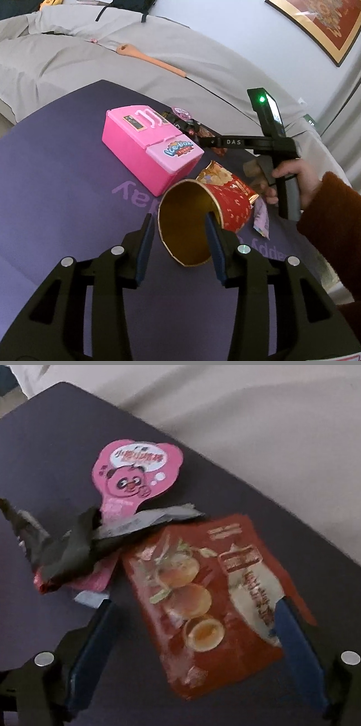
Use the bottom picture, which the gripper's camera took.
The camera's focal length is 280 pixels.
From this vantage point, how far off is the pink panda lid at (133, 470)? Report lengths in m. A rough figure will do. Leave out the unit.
0.15
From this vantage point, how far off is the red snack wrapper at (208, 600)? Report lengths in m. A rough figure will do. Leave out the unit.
0.11
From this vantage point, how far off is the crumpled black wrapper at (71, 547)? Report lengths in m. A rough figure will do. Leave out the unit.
0.11
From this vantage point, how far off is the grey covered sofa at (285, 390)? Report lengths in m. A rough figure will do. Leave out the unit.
0.26
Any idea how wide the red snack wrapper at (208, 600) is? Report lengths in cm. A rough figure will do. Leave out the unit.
6
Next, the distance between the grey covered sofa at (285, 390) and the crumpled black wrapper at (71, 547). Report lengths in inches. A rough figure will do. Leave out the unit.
11
